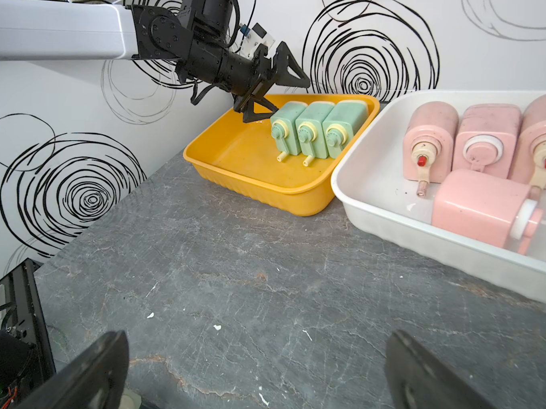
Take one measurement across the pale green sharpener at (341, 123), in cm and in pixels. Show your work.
Actual size: about 8.6 cm
Opposite edges: (326, 144), (360, 100)
Size in pixels = sqrt((360 - 326)^2 + (144 - 100)^2) = 56 px
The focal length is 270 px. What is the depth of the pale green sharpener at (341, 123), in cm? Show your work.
Depth = focal length * actual size / size in pixels = 270 * 8.6 / 56 = 41.5 cm
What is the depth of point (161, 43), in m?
0.354
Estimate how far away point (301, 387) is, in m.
0.267
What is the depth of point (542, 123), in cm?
27.6
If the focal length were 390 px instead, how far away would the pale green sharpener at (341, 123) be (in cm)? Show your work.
Depth = focal length * actual size / size in pixels = 390 * 8.6 / 56 = 59.9 cm
